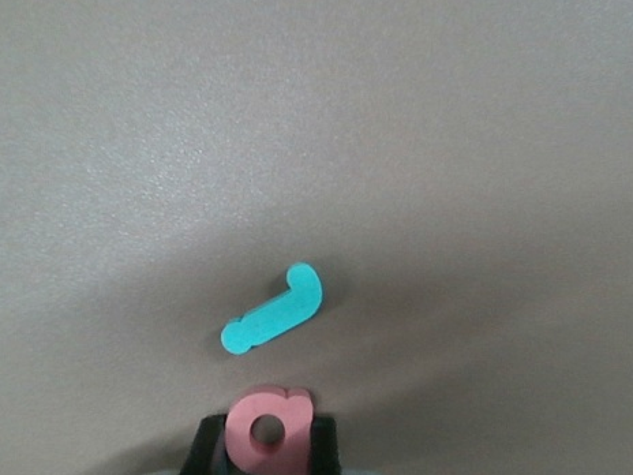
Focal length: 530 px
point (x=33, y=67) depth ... 0.147m.
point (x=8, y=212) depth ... 0.147m.
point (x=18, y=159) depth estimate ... 0.147m.
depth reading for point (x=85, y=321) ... 0.150m.
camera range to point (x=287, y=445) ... 0.151m.
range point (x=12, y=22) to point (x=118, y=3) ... 0.030m.
